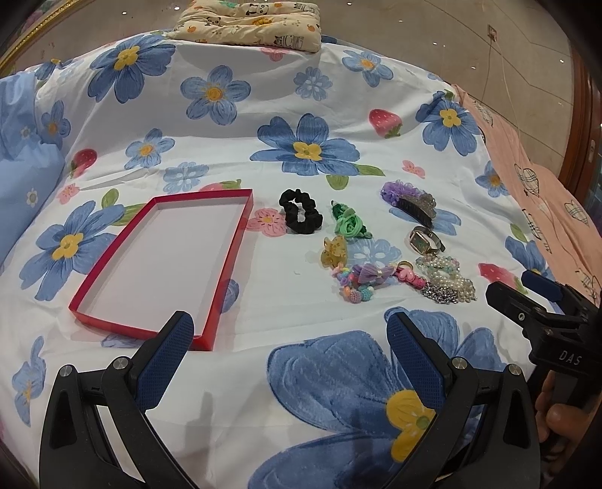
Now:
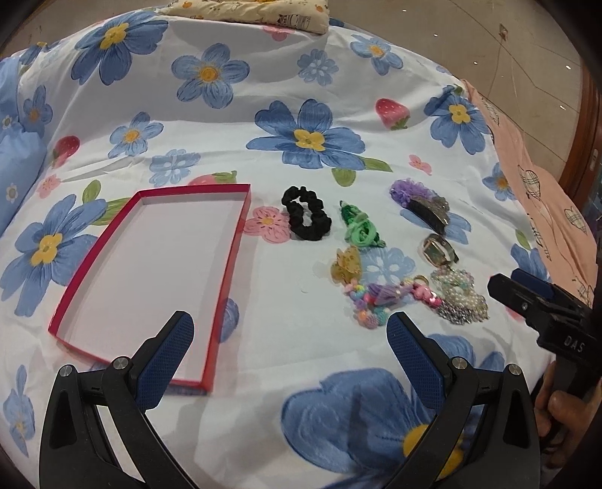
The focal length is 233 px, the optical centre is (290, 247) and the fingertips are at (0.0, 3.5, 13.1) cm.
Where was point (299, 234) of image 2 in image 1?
[294, 229]
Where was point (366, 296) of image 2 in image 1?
[350, 276]
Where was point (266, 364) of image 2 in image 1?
[260, 328]
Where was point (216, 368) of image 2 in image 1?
[217, 332]
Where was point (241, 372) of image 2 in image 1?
[238, 335]
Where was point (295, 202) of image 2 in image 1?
[291, 202]
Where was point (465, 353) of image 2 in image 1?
[448, 325]
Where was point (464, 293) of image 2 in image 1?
[450, 277]
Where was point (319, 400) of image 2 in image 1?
[301, 353]
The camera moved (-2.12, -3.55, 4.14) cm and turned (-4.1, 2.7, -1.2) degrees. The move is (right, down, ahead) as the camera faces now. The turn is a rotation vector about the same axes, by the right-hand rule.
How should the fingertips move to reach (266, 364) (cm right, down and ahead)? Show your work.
In image 1: (260, 328)
Lens distortion: too large to triangulate
Estimated depth ≈ 18.0 cm
Right of the camera ≈ -2.0 cm
Down from the camera ≈ 10.0 cm
From the fingertips = (right, down, depth) − fingertips = (-2.0, 10.0, 18.0) − (0.0, 3.5, 13.1) = (-2.0, 6.5, 4.9) cm
Between the fingers? no
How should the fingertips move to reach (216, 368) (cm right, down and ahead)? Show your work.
In image 1: (217, 332)
Lens distortion: too large to triangulate
Estimated depth ≈ 17.3 cm
Right of the camera ≈ -6.3 cm
Down from the camera ≈ 10.3 cm
From the fingertips = (right, down, depth) − fingertips = (-6.3, 10.3, 17.3) − (0.0, 3.5, 13.1) = (-6.3, 6.8, 4.2) cm
Between the fingers? no
